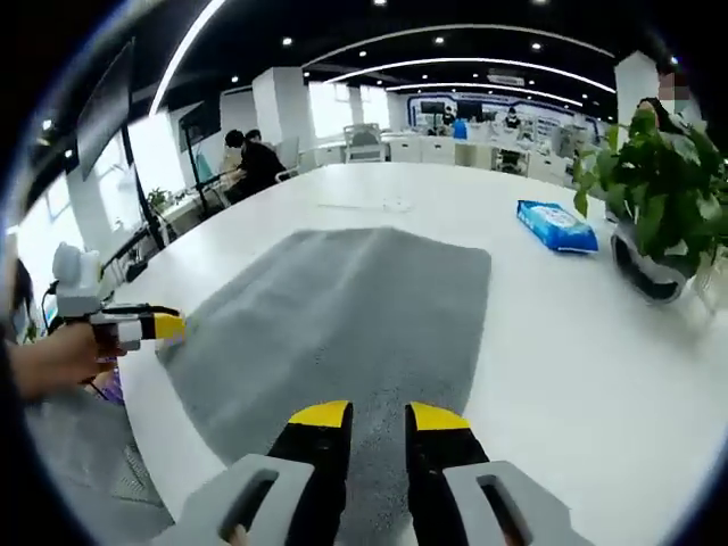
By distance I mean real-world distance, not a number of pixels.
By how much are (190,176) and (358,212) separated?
4.227 m

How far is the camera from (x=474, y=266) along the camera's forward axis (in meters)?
0.294

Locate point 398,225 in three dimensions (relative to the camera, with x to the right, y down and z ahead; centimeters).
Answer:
(4.3, -12.0, 41.9)

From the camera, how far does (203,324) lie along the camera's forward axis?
0.859ft

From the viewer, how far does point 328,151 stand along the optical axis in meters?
2.875

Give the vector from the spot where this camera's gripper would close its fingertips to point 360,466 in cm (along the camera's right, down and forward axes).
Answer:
(-2.1, 6.1, 0.2)

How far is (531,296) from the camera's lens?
0.240m

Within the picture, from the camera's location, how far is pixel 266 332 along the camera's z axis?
0.787 feet

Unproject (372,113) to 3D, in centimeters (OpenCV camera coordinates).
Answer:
(-6.0, -501.9, 536.6)

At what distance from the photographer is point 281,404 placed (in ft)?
0.565

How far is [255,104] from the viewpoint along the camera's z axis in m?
3.192

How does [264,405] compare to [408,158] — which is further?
[408,158]

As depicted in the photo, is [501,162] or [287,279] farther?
[501,162]

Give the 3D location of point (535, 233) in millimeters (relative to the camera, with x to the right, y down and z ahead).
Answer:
(288, -106, 354)

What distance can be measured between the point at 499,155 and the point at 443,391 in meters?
5.636

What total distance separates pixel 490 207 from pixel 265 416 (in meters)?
0.543

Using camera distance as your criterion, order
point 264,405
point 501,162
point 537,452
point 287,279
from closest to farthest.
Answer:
point 537,452
point 264,405
point 287,279
point 501,162

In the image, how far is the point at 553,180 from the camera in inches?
66.90

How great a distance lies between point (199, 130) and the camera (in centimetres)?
116.0

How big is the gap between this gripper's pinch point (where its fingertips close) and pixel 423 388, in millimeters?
57

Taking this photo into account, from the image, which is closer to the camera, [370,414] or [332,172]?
[370,414]

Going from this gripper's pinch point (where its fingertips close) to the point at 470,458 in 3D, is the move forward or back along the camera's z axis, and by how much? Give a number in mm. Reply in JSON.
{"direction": "back", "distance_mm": 69}

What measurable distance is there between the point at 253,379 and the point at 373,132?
2939 mm

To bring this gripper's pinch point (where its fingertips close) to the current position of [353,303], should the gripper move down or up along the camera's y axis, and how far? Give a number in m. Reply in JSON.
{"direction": "up", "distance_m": 0.044}

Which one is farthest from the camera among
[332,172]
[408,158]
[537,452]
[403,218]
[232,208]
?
[408,158]

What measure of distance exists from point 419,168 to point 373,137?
2.073 m

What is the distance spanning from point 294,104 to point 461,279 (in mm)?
4626
